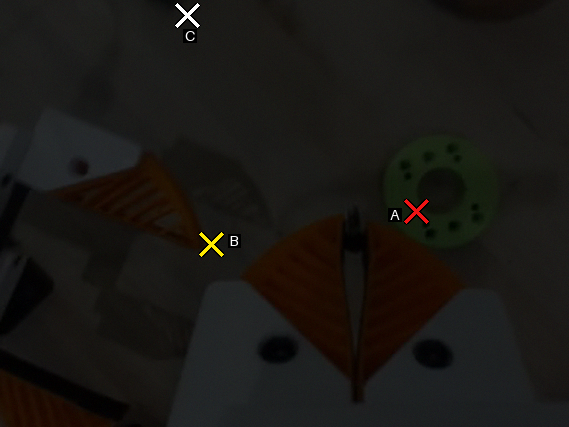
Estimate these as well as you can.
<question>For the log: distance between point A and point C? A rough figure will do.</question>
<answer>240mm</answer>
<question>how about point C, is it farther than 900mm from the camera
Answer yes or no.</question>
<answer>No</answer>
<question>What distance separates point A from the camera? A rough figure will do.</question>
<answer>404mm</answer>
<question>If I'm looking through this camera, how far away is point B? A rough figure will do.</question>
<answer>451mm</answer>
